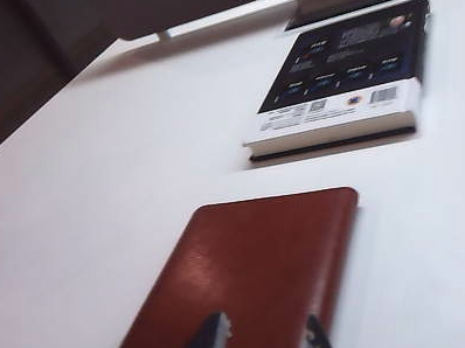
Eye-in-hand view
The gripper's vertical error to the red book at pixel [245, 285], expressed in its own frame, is 21.2 centimetres down.
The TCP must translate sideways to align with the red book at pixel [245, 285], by 3.8 centimetres to the left.
